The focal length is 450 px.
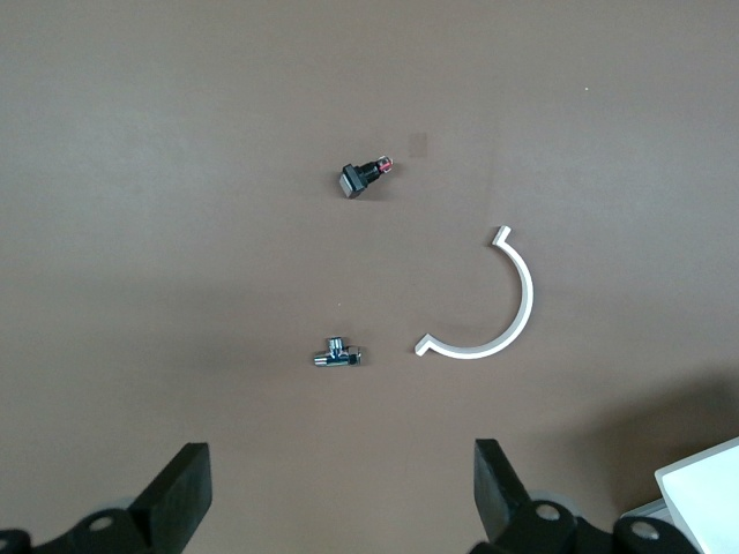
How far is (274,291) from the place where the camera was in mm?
582

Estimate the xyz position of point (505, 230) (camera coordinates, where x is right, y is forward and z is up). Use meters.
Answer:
(0.161, 0.546, 0.063)

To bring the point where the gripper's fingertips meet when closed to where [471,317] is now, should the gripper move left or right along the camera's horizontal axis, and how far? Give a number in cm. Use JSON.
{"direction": "right", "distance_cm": 13.7}

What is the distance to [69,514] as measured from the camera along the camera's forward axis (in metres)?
0.629

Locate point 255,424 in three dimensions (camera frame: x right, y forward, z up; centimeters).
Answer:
(-15.9, 60.4, -19.3)

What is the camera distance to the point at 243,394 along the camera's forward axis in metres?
0.599

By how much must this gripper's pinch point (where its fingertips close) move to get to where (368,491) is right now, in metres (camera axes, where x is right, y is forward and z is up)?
(0.005, 0.446, -0.224)

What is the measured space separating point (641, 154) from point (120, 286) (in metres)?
0.685

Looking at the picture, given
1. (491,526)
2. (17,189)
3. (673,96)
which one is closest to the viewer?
(491,526)

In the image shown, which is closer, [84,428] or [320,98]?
[320,98]

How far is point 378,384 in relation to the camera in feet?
1.941

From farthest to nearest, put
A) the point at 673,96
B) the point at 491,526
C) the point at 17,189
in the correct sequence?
1. the point at 17,189
2. the point at 673,96
3. the point at 491,526

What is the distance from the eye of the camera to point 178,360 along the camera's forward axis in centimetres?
59.7

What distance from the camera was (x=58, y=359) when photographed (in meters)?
0.602

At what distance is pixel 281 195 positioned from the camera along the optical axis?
1.858 feet

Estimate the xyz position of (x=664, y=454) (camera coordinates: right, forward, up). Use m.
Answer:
(0.388, 0.590, -0.229)

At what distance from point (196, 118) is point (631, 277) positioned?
584 millimetres

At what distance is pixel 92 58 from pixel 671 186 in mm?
737

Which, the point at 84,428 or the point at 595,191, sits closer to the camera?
the point at 595,191

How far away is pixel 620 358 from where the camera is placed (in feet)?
1.891

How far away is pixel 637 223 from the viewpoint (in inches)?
21.87

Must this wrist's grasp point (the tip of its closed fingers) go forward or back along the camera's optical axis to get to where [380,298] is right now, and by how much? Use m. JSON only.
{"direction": "forward", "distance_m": 0.414}

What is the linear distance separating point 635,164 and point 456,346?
0.316 metres

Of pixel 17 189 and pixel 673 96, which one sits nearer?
pixel 673 96

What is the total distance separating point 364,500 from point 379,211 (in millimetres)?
392

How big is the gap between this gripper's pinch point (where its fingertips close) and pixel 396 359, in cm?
42.6

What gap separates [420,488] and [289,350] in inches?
10.27
